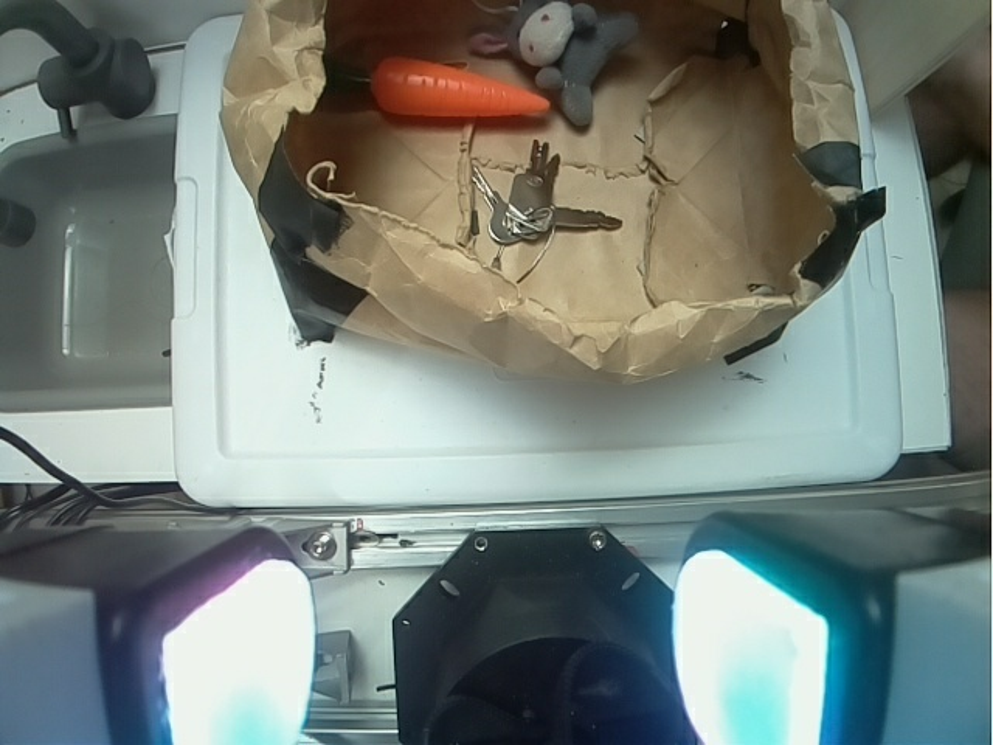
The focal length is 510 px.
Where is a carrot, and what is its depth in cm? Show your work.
Pixel: (408, 86)
Edges: (371, 83), (544, 98)
Size in pixels = √((544 - 371)² + (98 - 83)²) = 174 px
Physical size ≈ 9.4 cm
Depth = focal length × physical size / size in pixels = 510 × 9.4 / 174 = 27.6 cm
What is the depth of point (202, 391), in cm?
28.5
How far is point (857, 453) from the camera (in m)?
0.276
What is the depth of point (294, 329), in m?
0.287
